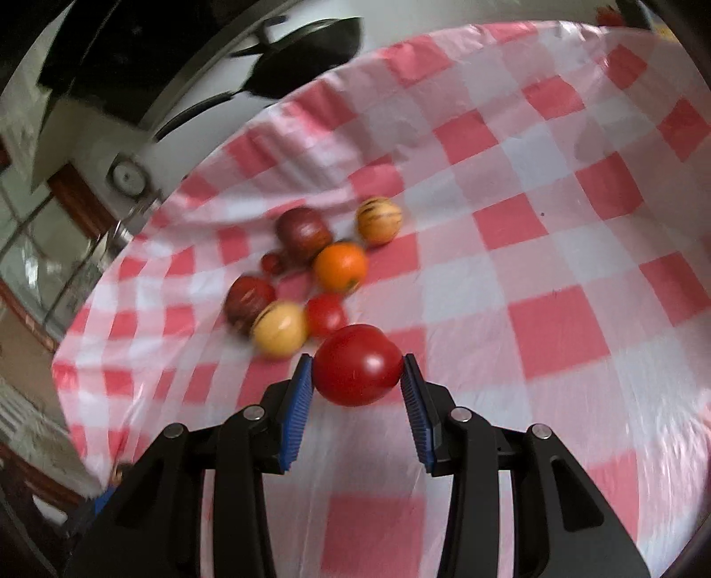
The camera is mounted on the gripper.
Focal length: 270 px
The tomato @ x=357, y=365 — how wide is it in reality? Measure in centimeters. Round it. About 4 cm.
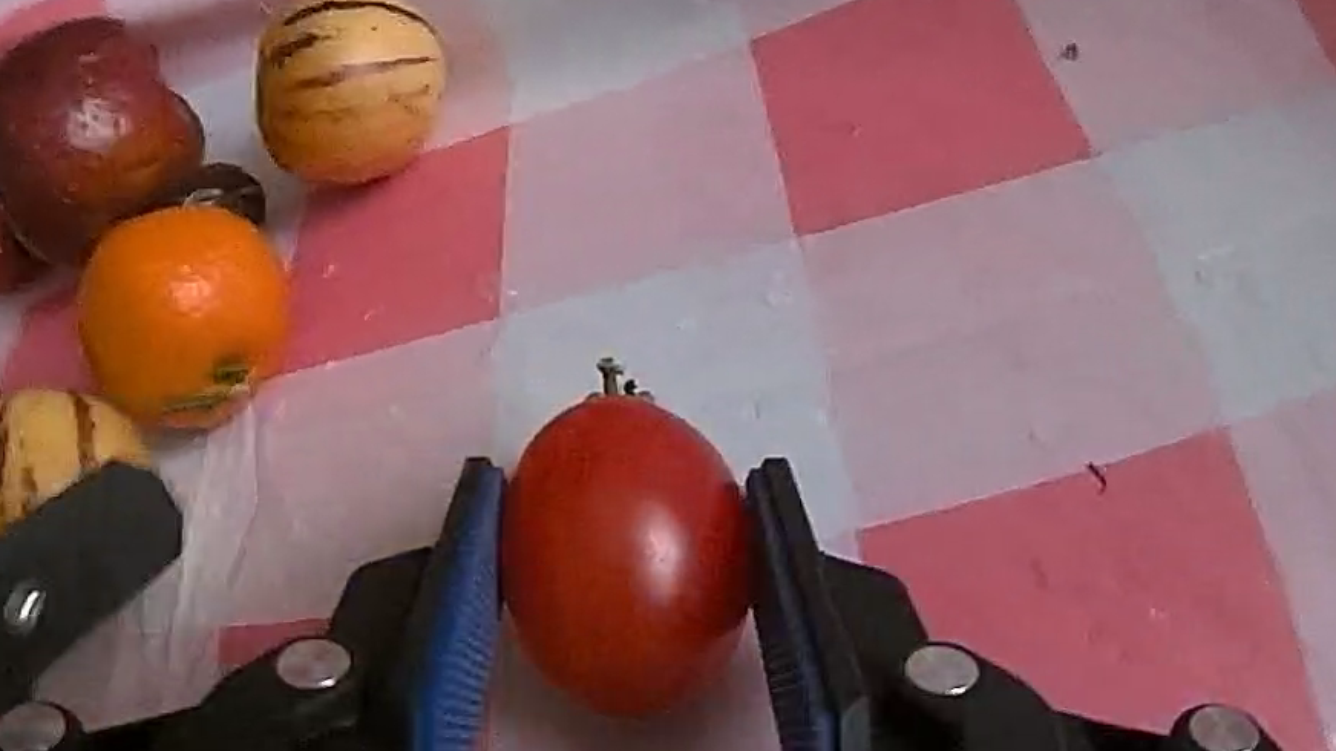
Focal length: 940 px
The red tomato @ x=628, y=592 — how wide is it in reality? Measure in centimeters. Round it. About 4 cm.
